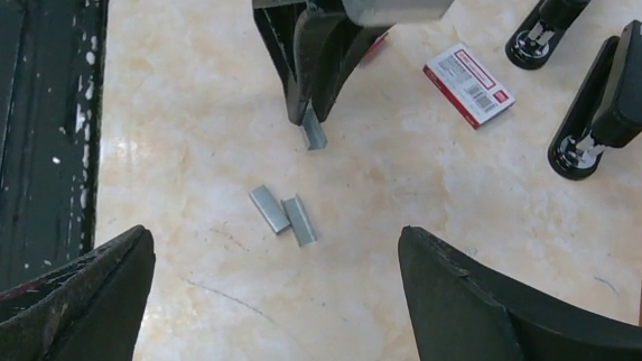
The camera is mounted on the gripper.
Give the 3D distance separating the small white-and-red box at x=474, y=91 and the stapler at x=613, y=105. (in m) 0.098
